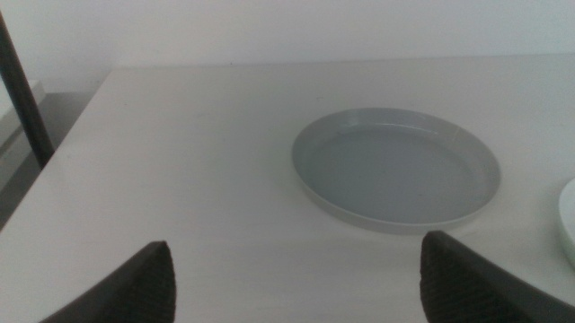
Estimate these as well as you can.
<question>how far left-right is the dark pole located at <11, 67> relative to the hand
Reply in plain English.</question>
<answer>9.7 inches to the left to line up with the dark pole located at <11, 67>.</answer>
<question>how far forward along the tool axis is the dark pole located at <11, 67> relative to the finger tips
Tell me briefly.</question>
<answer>The dark pole located at <11, 67>: 10.6 inches.</answer>
